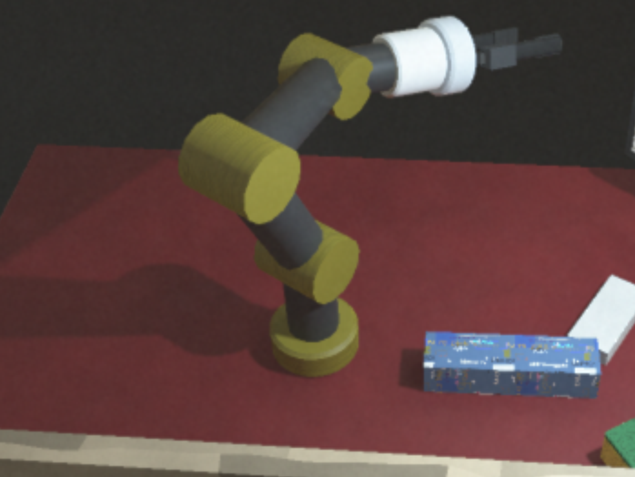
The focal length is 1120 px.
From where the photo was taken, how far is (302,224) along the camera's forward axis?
100.4 cm

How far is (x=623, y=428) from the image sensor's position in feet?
3.360

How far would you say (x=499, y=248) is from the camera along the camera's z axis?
4.128 ft

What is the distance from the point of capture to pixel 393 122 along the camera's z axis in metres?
2.912

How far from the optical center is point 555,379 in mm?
1085

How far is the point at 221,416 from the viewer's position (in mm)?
1118

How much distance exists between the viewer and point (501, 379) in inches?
43.08

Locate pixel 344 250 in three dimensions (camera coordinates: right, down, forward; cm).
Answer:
(2.6, 1.1, 105.9)

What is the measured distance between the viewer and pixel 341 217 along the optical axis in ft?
4.305

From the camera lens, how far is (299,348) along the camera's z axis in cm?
112.7

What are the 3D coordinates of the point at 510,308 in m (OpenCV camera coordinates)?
(0.207, 0.075, 1.192)
